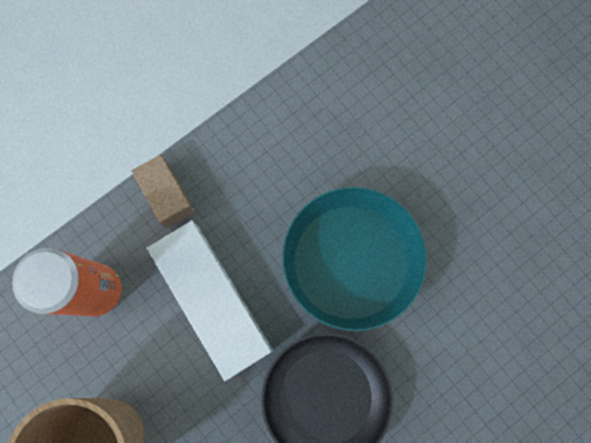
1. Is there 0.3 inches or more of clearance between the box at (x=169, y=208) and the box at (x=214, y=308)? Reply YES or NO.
YES
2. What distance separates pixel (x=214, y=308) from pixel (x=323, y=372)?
~4.9 inches
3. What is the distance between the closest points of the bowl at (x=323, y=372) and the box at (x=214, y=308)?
~0.3 inches
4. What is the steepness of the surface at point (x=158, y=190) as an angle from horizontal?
~0°
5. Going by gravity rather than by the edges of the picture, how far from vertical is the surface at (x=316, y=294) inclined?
~90°
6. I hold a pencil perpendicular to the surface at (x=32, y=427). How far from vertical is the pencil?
~85°
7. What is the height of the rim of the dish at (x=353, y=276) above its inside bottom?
~1.6 inches
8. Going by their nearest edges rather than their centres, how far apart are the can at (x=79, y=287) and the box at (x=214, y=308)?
~1.7 inches
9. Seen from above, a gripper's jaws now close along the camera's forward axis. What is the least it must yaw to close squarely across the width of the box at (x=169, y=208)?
~60°
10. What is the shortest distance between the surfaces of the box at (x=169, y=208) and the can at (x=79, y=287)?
~2.6 inches
